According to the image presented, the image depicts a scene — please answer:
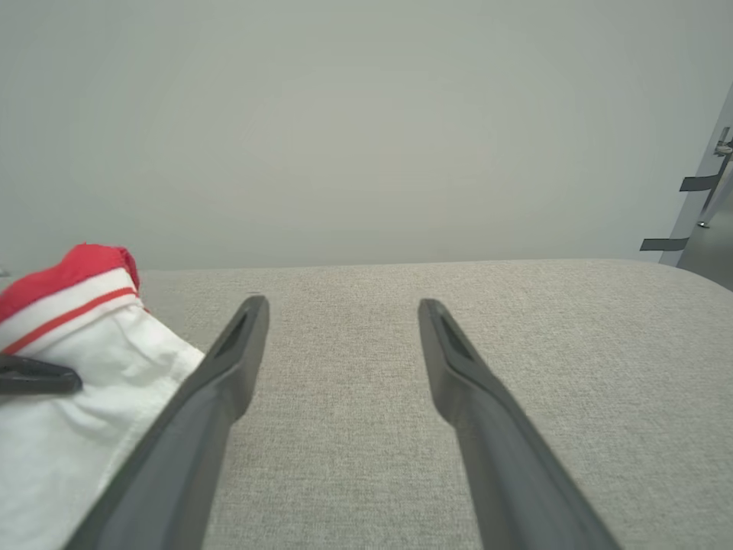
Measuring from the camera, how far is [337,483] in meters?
0.183

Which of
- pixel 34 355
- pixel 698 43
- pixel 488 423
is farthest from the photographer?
pixel 698 43

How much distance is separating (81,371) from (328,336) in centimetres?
16.4

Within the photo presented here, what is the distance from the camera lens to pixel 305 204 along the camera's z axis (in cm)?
56.0

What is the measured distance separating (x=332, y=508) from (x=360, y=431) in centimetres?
4.3

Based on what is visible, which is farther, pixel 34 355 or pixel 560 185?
pixel 560 185

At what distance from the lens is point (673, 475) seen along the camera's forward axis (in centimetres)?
19.2

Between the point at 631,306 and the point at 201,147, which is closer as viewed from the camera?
the point at 631,306

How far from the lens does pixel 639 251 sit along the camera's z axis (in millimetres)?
591

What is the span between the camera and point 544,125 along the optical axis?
19.56 inches

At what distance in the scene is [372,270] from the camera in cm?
38.8

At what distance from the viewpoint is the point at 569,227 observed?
0.569 m

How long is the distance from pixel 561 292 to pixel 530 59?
11.62 inches

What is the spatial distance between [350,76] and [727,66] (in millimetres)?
444

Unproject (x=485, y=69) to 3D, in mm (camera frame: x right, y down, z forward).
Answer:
(143, -249, 463)

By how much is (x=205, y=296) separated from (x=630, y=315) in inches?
14.05

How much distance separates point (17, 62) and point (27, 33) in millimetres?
46

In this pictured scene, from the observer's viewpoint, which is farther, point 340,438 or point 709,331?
point 709,331

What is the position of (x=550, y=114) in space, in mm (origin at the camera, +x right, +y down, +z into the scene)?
(230, -201, 490)

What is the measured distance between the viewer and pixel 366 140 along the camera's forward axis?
1.673 ft

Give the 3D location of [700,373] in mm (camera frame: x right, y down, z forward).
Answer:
(216, 63, 256)

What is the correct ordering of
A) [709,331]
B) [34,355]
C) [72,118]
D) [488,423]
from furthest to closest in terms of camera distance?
[72,118] → [709,331] → [34,355] → [488,423]

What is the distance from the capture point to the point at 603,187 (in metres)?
0.538
